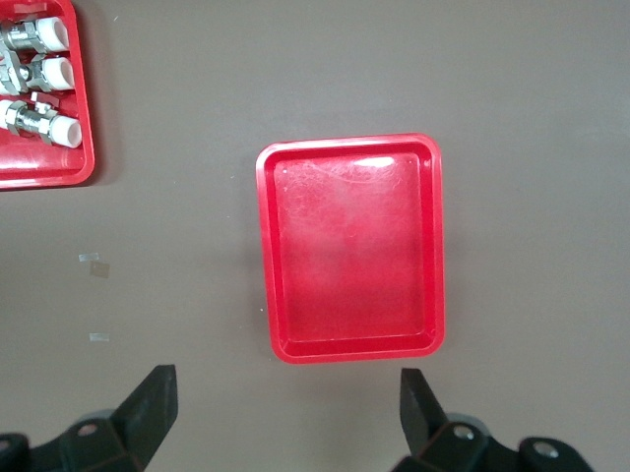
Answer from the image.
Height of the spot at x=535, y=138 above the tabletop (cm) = 0.0
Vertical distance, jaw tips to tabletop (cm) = 42.5
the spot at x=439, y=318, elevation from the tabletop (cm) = 2.5
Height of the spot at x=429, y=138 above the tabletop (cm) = 2.7
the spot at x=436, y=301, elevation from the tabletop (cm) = 2.4
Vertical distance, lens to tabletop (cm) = 57.9
